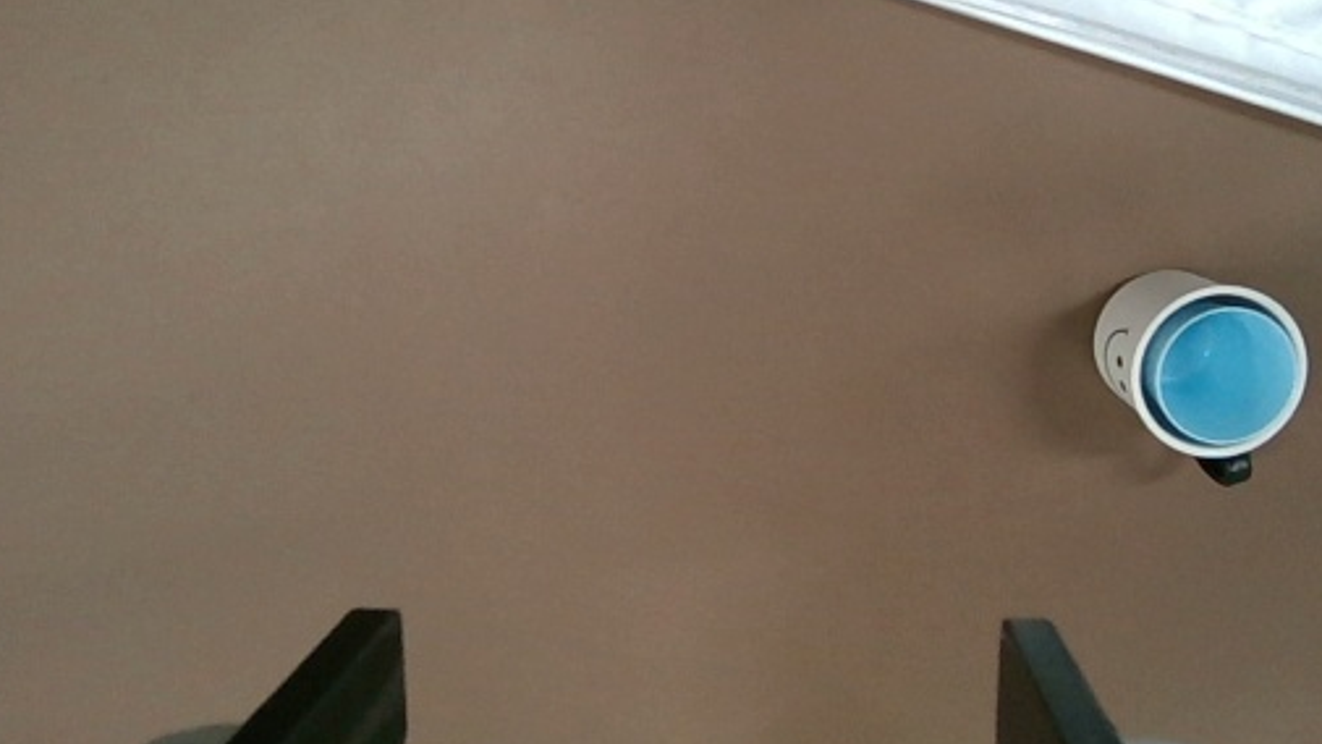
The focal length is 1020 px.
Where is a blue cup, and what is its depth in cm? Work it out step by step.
Pixel: (1221, 362)
Edge pixels: (1142, 374), (1299, 374)
Size in pixels = 1299 - 1142 = 157 px
True size ≈ 8.3 cm
Distance = focal length · true size / size in pixels = 1020 · 8.3 / 157 = 53.9 cm
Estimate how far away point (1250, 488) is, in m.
0.643
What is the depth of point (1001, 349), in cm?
63.2
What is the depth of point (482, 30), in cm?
60.7
